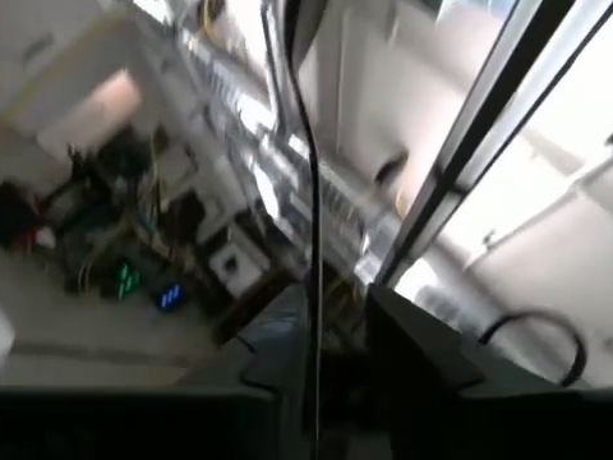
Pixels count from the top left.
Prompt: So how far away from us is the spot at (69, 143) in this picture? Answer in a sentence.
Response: The camera sees the spot at (69, 143) at a depth of 4.483 m.

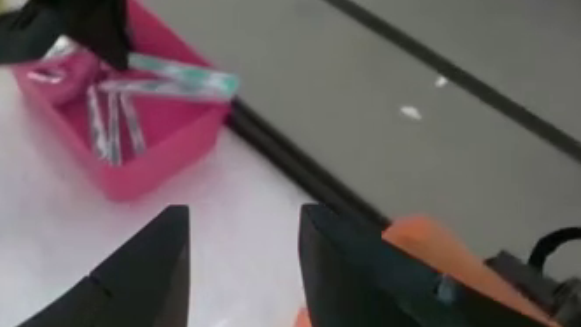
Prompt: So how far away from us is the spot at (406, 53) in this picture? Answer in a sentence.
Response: The camera sees the spot at (406, 53) at a depth of 1.870 m.

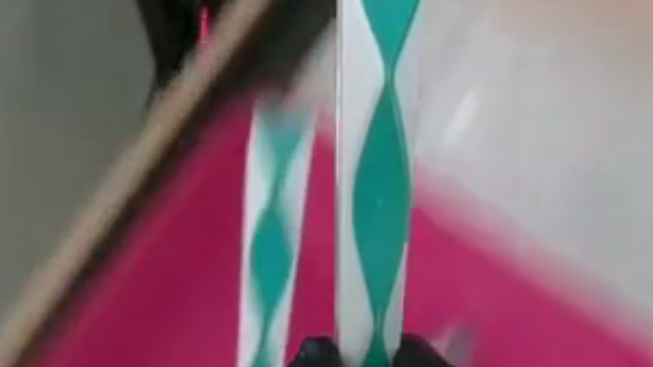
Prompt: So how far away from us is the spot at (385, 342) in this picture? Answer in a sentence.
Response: The camera sees the spot at (385, 342) at a depth of 0.092 m.

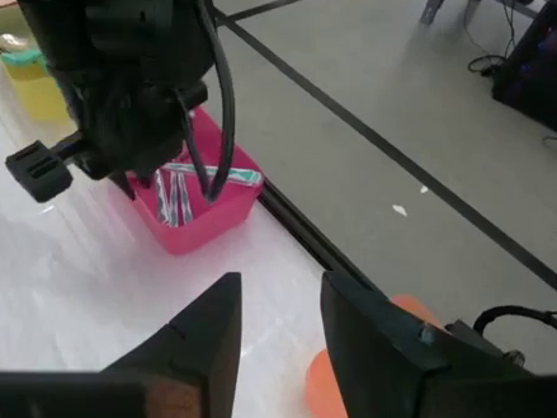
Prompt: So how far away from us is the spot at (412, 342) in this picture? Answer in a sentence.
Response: The camera sees the spot at (412, 342) at a depth of 0.069 m.

